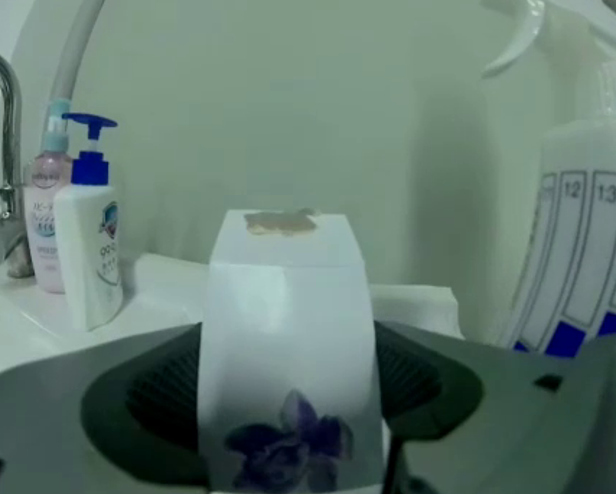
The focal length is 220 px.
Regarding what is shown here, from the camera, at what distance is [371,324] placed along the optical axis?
0.08 m

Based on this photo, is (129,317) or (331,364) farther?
(129,317)

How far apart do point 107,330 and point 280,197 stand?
0.32m

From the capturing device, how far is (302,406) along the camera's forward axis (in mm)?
70

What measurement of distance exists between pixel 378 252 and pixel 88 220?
0.44m

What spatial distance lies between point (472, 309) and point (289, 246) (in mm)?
658

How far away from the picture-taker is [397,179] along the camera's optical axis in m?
0.40

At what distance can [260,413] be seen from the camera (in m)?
0.07

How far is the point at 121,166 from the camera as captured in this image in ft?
1.08

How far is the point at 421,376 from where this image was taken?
58 millimetres

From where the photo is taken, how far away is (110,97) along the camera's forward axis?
0.924 ft

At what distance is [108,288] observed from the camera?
0.453ft

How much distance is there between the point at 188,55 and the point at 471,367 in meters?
0.53

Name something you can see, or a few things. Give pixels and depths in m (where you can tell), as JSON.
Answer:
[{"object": "spray bottle", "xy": [596, 237]}, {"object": "faucet", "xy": [12, 137]}, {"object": "pale wall", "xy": [336, 38], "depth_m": 0.310}, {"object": "white box", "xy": [284, 296], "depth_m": 0.082}]

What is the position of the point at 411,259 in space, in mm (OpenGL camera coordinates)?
(224, -30, -453)

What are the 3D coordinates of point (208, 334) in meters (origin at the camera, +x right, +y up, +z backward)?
(-0.036, -0.033, -0.075)

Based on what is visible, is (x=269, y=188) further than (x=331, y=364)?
Yes

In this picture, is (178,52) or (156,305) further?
(178,52)
